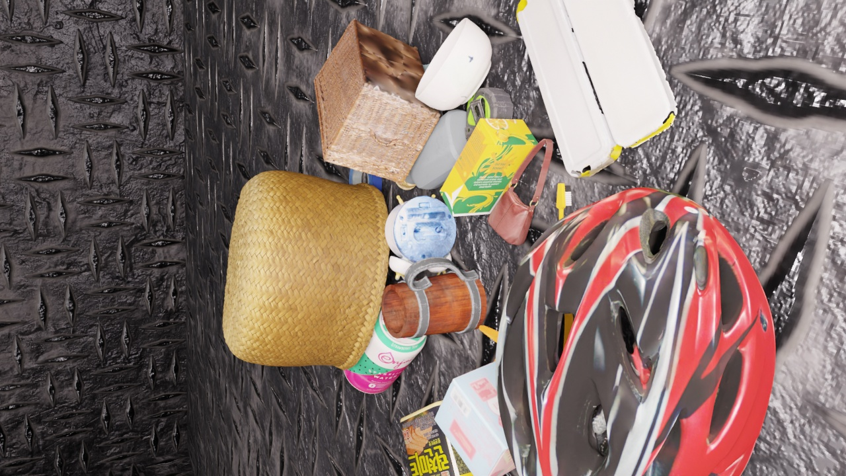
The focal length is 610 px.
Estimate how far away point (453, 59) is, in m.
0.68
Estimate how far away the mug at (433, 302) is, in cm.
75.1
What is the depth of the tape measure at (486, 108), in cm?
69.8
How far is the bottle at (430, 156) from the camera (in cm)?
79.6
